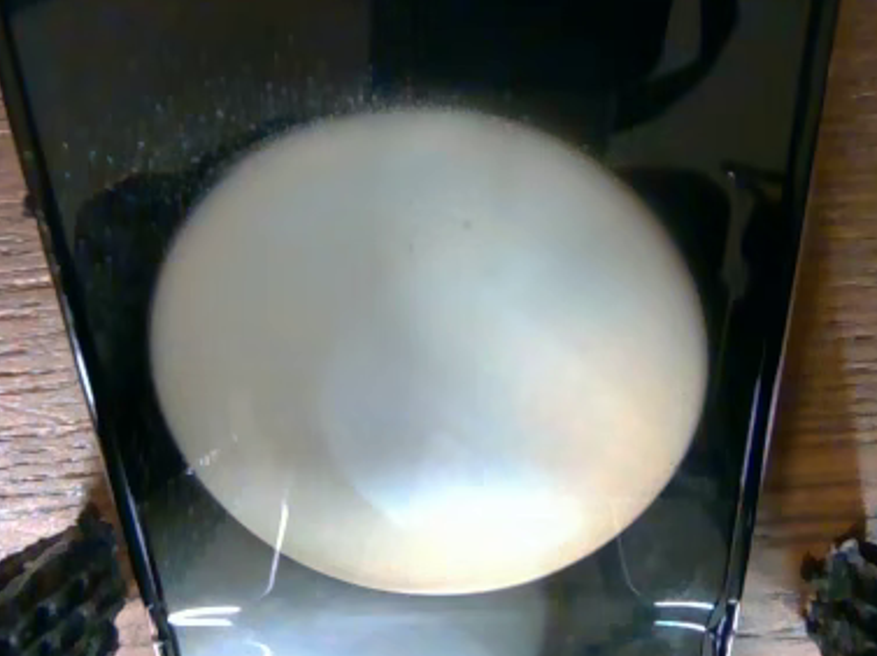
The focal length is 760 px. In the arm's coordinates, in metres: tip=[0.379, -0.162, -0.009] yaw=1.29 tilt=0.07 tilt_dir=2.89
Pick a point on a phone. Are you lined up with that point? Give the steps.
Phone: pixel (212, 17)
Spot straight below the gripper: (478, 577)
Error right in the picture ≈ -0.023 m
Error up in the picture ≈ 0.066 m
Picture right, in the arm's axes = (cos(yaw), sin(yaw)) = (cos(1.29), sin(1.29)) = (0.277, 0.961)
Picture up, in the arm's axes = (-sin(yaw), cos(yaw)) = (-0.961, 0.277)
Move = error right · picture right + error up · picture up = -0.023 · (0.277, 0.961) + 0.066 · (-0.961, 0.277) = (-0.070, -0.004) m
New position = tip + move = (0.379, -0.162) + (-0.070, -0.004) = (0.309, -0.166) m
Length of the move = √((-0.070)² + (-0.004)²) = 0.070 m
Lined up (within 0.02 m)? 0.070 ≥ 0.02, so no
